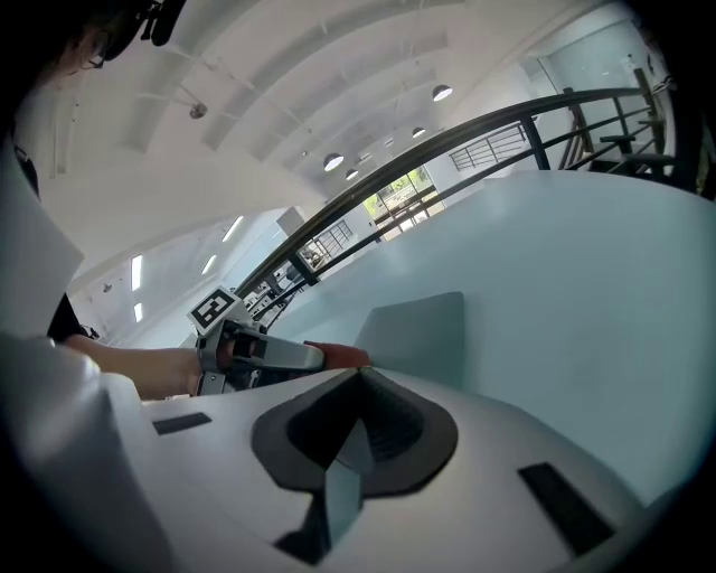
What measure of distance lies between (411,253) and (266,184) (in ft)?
14.819

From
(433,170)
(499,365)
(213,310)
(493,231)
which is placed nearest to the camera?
(499,365)

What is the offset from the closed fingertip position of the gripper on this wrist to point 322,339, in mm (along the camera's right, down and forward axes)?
(-71, 64, 224)

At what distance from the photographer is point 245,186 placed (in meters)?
2.866

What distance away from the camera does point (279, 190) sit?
385.1 centimetres

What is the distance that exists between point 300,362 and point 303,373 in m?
0.014

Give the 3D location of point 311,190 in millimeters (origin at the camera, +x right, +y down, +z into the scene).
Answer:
(-1739, -3233, 5391)

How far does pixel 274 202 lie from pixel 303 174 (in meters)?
1.939

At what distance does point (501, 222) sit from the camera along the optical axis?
282 mm

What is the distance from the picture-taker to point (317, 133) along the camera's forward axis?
11.545ft

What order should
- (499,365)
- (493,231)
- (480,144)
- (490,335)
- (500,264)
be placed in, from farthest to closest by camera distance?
(480,144), (493,231), (500,264), (490,335), (499,365)

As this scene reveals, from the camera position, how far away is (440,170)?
5.430 metres

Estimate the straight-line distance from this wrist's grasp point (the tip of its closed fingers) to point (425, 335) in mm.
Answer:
115

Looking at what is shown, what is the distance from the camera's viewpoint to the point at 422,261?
35.6cm

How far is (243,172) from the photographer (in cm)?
280.3

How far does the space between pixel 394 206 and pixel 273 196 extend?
4.169 meters

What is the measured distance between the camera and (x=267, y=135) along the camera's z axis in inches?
109.55

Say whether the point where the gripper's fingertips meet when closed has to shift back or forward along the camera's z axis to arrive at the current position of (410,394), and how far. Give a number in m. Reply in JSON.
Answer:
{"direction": "back", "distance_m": 0.037}

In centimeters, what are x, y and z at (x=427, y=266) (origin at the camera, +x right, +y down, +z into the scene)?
(13.3, -3.1, 32.1)

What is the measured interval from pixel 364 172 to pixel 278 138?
3492mm

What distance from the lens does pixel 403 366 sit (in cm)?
16.9

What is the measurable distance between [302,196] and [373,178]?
5.126 meters

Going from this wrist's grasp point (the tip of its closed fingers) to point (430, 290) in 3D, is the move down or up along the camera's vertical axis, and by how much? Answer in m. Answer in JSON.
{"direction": "up", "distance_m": 0.041}

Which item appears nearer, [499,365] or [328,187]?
[499,365]

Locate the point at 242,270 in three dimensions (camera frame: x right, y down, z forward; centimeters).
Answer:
(-457.6, -47.4, 571.5)

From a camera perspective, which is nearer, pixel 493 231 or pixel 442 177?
pixel 493 231
